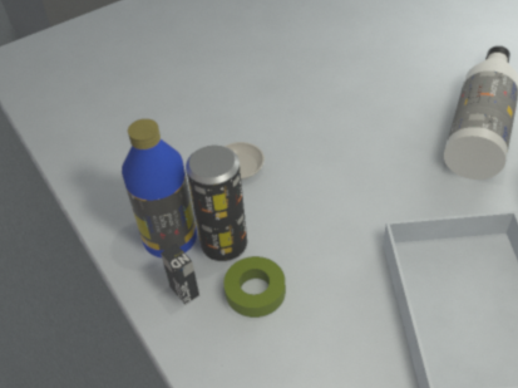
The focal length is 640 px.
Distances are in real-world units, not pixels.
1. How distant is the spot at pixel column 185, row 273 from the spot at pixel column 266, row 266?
approximately 9 cm
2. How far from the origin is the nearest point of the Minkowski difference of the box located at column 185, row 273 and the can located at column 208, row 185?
approximately 3 cm
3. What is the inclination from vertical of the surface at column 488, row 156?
approximately 0°
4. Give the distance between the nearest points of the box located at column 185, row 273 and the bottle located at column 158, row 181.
approximately 3 cm
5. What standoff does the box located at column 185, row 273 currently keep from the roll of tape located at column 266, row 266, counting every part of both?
approximately 3 cm
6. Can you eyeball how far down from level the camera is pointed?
approximately 48°
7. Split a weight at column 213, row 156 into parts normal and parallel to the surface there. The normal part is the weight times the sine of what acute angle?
approximately 90°
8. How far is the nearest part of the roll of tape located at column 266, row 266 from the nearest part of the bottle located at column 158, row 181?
approximately 6 cm
